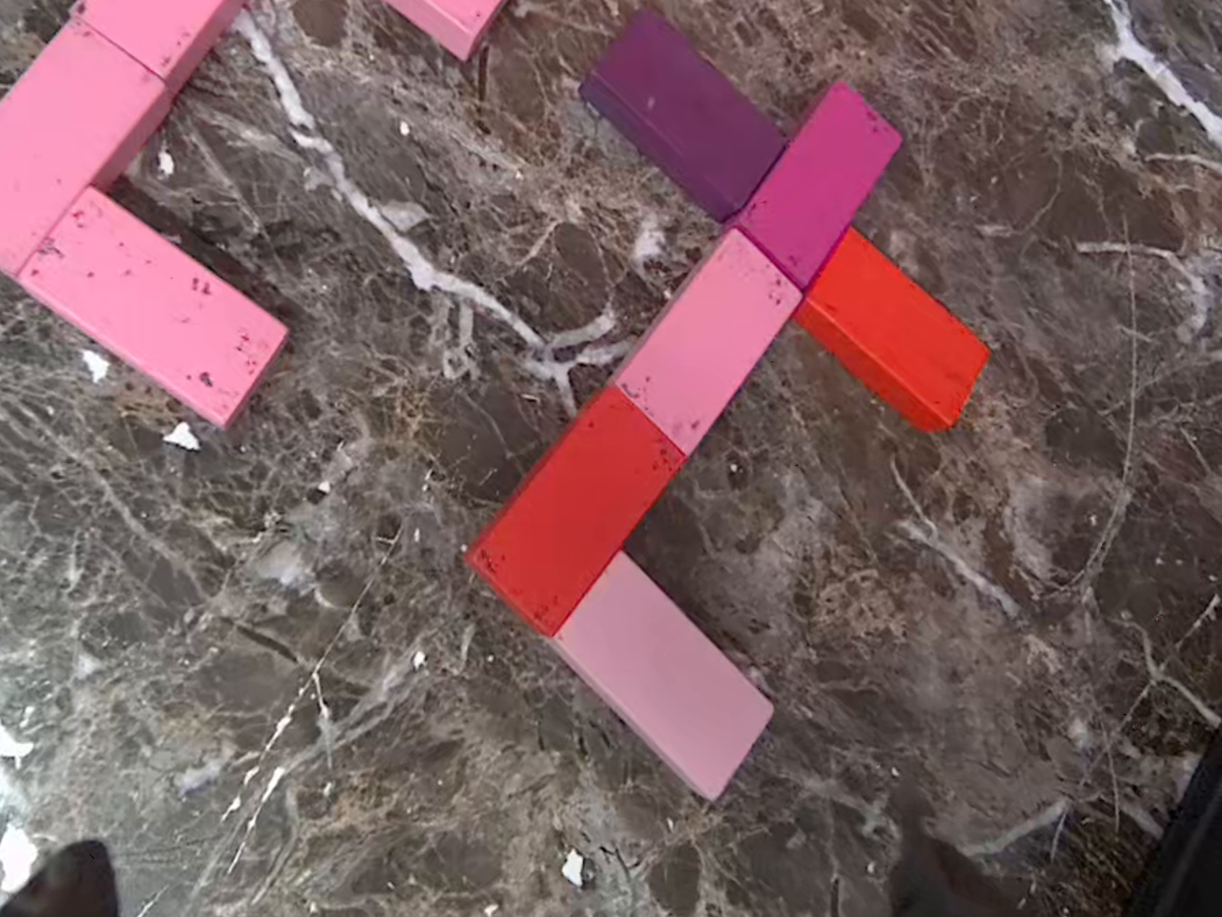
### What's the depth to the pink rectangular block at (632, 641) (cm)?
Depth: 24.7 centimeters.

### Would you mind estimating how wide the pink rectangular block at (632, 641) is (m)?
Something like 0.030 meters.

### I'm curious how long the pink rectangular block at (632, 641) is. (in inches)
Somewhere around 2.3 inches.

